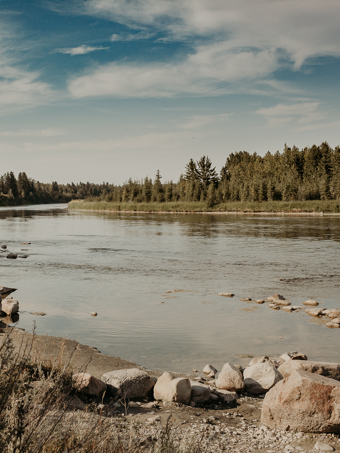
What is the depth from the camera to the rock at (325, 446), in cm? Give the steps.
Opposite edges: (314, 444), (334, 449)
Physical size across the view ≈ 26.1 cm
Size in pixels = √((334 − 314)² + (449 − 444)²) = 21 px
Focal length ≈ 430 px
Distance from the camera = focal length × physical size ÷ size in pixels = 430 × 26.1 ÷ 21 = 534.4 cm
